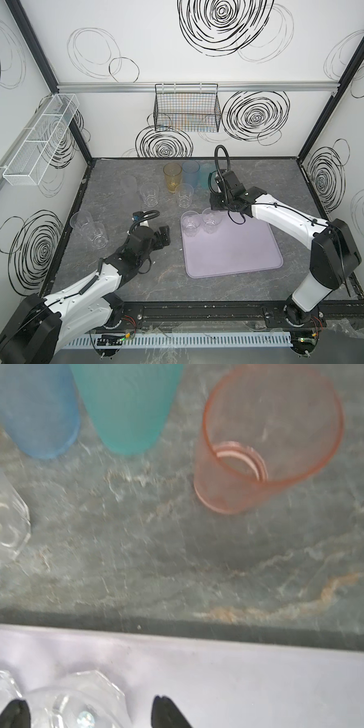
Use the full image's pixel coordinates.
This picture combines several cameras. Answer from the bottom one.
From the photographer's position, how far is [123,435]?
21.5 cm

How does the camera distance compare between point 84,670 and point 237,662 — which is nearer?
point 84,670

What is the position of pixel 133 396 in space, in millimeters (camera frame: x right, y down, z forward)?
(-30, -86, 171)

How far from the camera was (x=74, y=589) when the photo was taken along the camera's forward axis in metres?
0.222

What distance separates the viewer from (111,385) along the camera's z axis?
160mm

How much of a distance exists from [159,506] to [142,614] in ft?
0.290

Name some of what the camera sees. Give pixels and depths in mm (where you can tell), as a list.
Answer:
- pink glass (266, 438)
- clear glass (86, 725)
- lilac tray (300, 694): 233 mm

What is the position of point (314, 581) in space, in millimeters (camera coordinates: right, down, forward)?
(93, 26, 254)

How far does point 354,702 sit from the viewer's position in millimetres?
237

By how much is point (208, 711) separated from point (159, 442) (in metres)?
0.211

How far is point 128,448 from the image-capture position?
0.237m

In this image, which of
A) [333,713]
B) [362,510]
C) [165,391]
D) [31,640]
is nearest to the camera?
[165,391]

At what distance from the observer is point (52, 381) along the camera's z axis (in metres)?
0.169

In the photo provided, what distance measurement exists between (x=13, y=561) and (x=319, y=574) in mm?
250

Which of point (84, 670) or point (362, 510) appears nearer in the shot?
point (84, 670)

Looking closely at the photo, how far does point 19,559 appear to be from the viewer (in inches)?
8.61

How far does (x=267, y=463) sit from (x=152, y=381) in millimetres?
123

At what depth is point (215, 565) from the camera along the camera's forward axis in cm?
24.5
